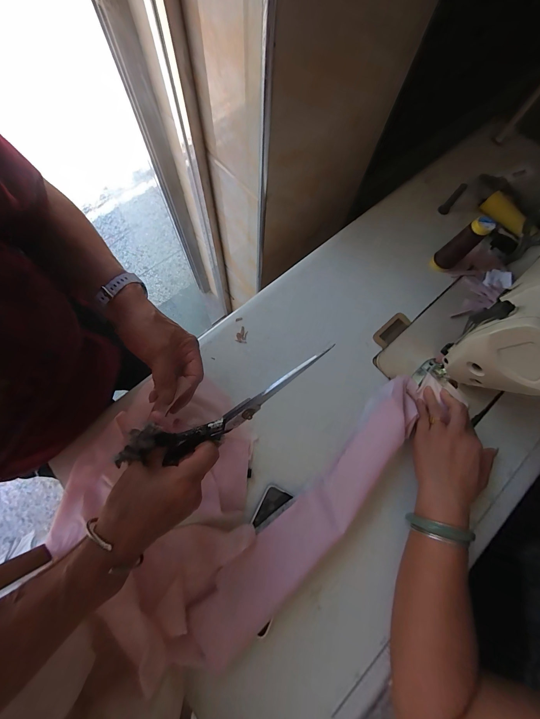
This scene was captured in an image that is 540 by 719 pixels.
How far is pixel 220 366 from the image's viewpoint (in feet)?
1.519

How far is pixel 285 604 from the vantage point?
1.286 feet

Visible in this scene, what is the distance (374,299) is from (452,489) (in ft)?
1.026

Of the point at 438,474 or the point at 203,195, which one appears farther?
the point at 203,195

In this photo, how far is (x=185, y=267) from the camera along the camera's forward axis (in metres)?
1.292

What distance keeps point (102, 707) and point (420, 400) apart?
1.690 feet

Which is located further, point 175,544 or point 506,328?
point 175,544

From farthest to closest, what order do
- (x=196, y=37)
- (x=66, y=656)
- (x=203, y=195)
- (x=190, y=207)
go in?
(x=190, y=207) > (x=203, y=195) > (x=196, y=37) > (x=66, y=656)

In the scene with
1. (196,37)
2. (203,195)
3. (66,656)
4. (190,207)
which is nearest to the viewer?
(66,656)

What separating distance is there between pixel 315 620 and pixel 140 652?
210 millimetres

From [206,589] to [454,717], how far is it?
282 millimetres

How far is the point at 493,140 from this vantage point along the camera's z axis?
2.034 feet

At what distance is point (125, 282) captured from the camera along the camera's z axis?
315mm

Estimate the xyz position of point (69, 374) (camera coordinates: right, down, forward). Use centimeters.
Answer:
(-21.8, 1.3, 29.0)

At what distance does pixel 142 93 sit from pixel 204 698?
3.212 feet

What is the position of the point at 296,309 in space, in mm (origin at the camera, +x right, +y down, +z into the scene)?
(45, -97, 508)

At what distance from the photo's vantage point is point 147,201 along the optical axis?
133.8cm

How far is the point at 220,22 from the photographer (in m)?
0.302

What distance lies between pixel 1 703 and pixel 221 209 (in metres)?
0.744

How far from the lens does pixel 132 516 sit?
0.245 meters

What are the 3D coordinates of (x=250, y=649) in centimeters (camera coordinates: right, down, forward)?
(-2.8, 34.7, 36.9)

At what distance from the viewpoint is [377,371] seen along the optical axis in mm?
479

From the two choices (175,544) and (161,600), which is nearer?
(161,600)
